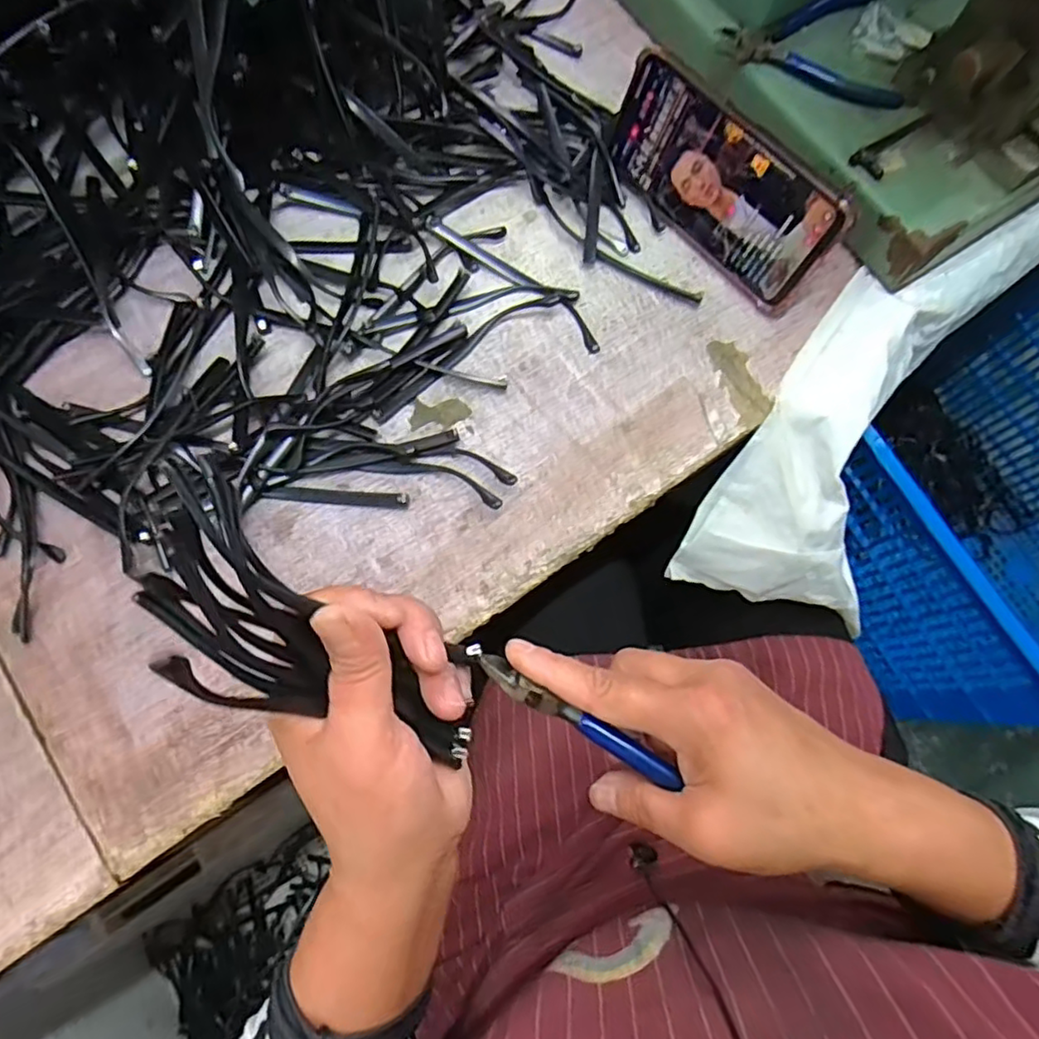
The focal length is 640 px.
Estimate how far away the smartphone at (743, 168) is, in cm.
40.2
